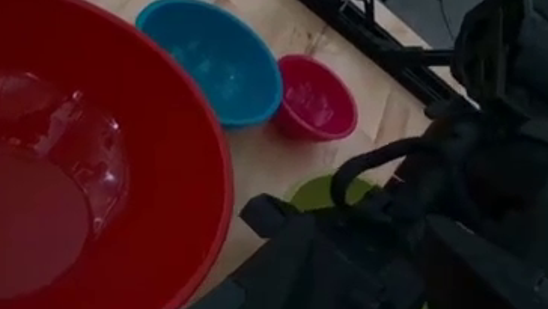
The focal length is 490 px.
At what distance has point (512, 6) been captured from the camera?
26.3 cm

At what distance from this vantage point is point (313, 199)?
0.47 metres

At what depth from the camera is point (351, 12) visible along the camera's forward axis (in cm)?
75.3

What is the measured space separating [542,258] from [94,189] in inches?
12.59

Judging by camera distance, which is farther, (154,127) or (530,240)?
(154,127)

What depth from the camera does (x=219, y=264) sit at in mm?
436

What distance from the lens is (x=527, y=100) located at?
0.25m

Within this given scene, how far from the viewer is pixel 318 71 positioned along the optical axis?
0.58 metres

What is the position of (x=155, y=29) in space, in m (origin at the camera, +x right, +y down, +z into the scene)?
(-0.111, -0.120, 0.483)

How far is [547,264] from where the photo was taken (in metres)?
0.19

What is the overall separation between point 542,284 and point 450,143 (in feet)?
0.67

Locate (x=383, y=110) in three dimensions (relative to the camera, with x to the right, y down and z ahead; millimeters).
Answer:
(159, -63, 693)

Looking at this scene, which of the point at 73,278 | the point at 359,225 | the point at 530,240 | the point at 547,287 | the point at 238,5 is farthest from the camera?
the point at 238,5

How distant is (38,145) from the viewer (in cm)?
38.5

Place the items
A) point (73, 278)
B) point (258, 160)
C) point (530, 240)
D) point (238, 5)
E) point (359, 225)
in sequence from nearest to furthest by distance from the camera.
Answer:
point (530, 240) → point (359, 225) → point (73, 278) → point (258, 160) → point (238, 5)

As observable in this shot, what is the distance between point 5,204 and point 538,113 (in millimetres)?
350

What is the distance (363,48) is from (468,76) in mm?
498

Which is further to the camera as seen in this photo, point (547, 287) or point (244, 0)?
point (244, 0)

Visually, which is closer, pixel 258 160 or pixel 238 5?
pixel 258 160

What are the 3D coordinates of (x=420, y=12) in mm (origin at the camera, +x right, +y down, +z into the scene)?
(934, -899, 3007)

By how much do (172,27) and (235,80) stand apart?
8.2 cm

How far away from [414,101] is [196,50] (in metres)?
0.38

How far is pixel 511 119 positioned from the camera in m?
0.24
